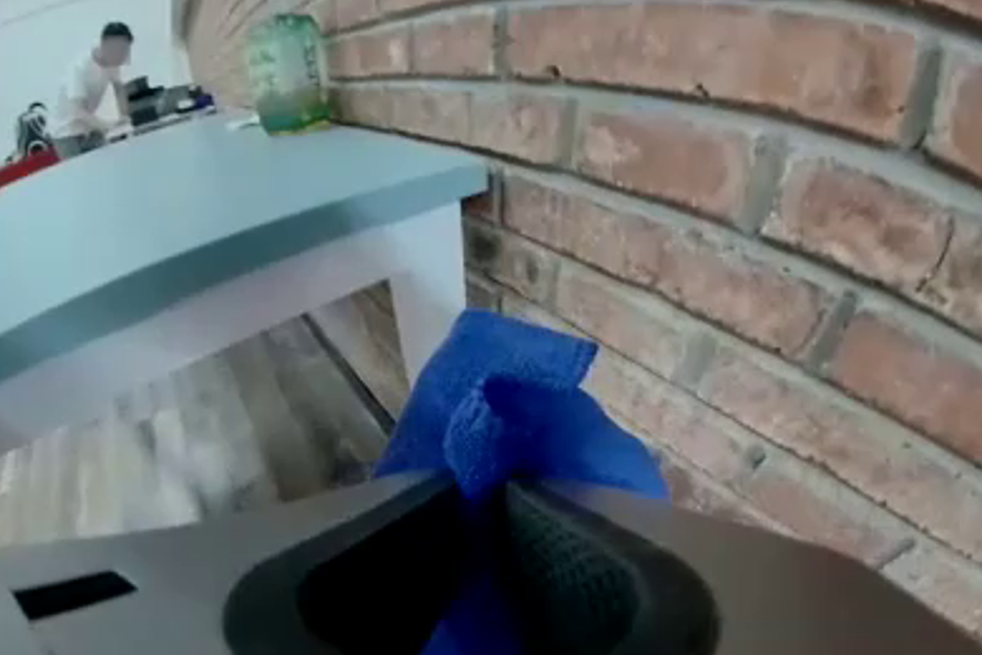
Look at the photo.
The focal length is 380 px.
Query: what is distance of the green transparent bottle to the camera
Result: 39 centimetres
